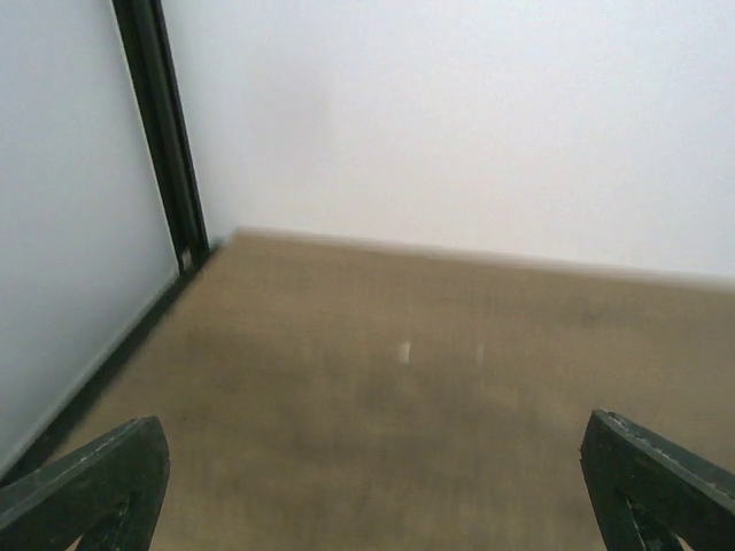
**Give me the depth of the spot at column 227, row 83.**
About 433 millimetres.

**Distance from the spot at column 191, row 158 to the spot at column 227, row 83?**
About 96 millimetres.

**In this picture, how far from the camera is the spot at column 479, row 206?**
About 470 millimetres.

